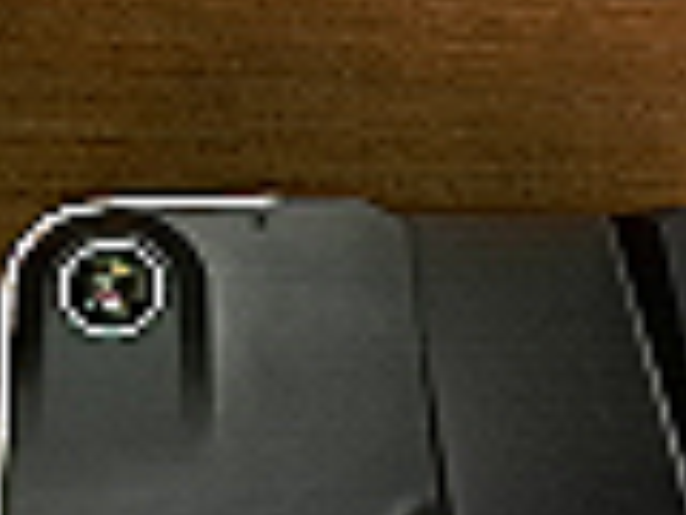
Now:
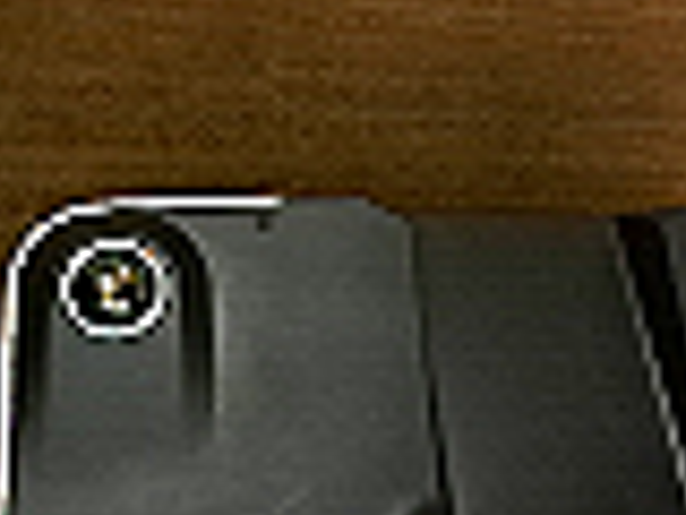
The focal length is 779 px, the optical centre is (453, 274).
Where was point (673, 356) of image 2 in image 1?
[673, 364]
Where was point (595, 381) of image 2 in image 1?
[595, 383]
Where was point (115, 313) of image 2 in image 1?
[114, 313]
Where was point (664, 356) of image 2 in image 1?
[664, 364]
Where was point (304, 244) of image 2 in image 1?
[302, 244]
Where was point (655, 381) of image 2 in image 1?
[656, 389]
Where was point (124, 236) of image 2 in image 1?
[122, 236]
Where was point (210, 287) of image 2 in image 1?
[208, 287]
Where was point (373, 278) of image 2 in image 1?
[372, 279]
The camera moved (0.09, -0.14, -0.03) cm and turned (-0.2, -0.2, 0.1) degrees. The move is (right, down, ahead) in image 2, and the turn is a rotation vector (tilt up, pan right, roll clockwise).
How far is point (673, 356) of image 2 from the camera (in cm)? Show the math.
Same point in image 1: (673, 364)
Lens distortion: small
Corrected for the turn = (673, 364) rotated by (0.2, 0.2, -0.1) degrees = (676, 361)
Shift in y = 361 - 356 = 5 px, too small to triangulate
Depth ≈ 54.9 cm
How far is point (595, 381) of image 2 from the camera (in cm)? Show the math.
Same point in image 1: (595, 383)
Lens distortion: small
Corrected for the turn = (595, 383) rotated by (0.2, 0.2, -0.1) degrees = (598, 380)
Shift in x = 598 - 595 = 3 px, too small to triangulate
Depth ≈ 54.6 cm
